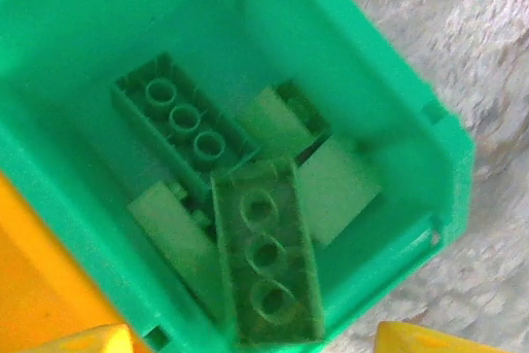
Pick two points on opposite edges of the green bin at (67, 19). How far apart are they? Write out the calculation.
True span: about 11.8 cm
Edges: (60, 238), (350, 0)
Apparent span = sqrt((350 - 60)^2 + (238 - 0)^2) = 375 px
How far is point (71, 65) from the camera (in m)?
0.18
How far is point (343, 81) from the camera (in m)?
0.15
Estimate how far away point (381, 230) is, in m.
0.17
